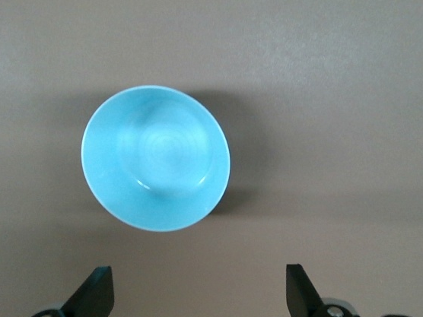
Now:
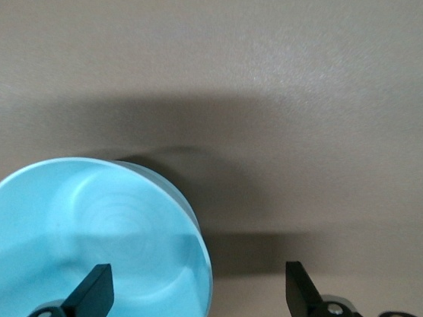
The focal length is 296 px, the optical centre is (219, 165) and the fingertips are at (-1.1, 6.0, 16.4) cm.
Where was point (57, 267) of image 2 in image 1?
[123, 169]
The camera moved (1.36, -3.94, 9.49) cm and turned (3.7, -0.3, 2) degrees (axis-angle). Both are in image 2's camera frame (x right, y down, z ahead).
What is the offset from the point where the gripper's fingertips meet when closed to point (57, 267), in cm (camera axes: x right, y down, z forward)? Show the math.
Match in image 1: (123, 169)
Lens distortion: small
Corrected for the turn = (123, 169) rotated by (-3.7, 0.3, -2) degrees = (125, 191)
Shift in y = 191 - 267 = -76 px
Pixels from centre = 191 - 165 = 26 px
Depth = (focal length * move down - pixels from centre * move ahead) / shift = (296 * (-3.94) - 26 * 9.49) / (-76) = (-1166.24 - 246.74) / (-76) = -1412.98 / (-76) = 18.6 cm
Right of the camera ≈ -10.3 cm
Down from the camera ≈ 6.5 cm
From the fingertips = (right, down, depth) - fingertips = (-10.3, 6.5, 18.6) - (-1.1, 6.0, 16.4) = (-9.2, 0.5, 2.2) cm
Would closing now pinch that exact spot? no
